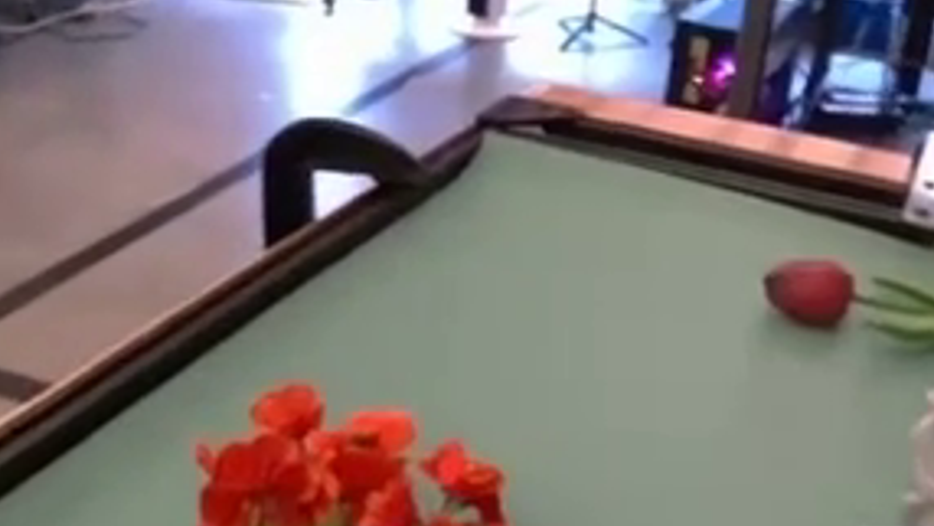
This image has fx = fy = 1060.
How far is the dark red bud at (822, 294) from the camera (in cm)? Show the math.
Actual size ~ 4.6 cm
Endpoints: (765, 294), (853, 294)
Apparent size = 853 - 765 = 88 px
Depth = focal length * actual size / apparent size = 1060 * 4.6 / 88 = 55.4 cm
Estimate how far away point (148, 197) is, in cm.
259.2
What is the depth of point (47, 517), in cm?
39.1
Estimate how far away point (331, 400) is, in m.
0.471
